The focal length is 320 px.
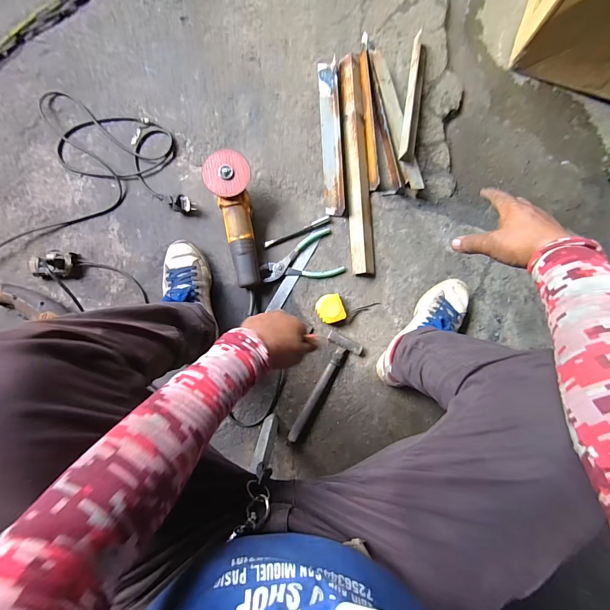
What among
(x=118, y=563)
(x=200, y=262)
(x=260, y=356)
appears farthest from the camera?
(x=200, y=262)

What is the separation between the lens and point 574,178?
2.826ft

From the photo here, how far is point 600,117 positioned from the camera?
0.887 meters

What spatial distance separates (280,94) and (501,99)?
2.006 feet

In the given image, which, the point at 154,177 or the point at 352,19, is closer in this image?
the point at 154,177

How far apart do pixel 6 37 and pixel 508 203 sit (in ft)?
3.836

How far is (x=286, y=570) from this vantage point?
10.05 inches

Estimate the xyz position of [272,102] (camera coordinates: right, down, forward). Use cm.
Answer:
(-8.3, -51.3, 80.9)

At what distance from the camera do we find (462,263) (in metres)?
0.793

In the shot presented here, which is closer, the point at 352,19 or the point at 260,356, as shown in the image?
the point at 260,356

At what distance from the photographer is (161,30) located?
0.814m

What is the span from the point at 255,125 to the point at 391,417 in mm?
781

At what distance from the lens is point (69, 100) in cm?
77.0

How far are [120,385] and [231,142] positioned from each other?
2.192 ft

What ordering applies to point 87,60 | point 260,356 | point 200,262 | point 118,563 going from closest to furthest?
point 118,563, point 260,356, point 200,262, point 87,60

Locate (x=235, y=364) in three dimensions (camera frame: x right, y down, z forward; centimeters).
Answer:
(-6.9, 5.9, 31.9)

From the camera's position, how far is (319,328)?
2.471 feet

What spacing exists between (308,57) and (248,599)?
1.044 m

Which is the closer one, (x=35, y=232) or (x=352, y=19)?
(x=35, y=232)

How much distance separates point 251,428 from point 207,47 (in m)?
0.950

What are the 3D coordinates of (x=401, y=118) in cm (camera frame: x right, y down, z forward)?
(23.5, -45.6, 78.1)

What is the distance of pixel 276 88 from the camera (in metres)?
0.813

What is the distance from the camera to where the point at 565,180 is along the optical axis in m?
0.861
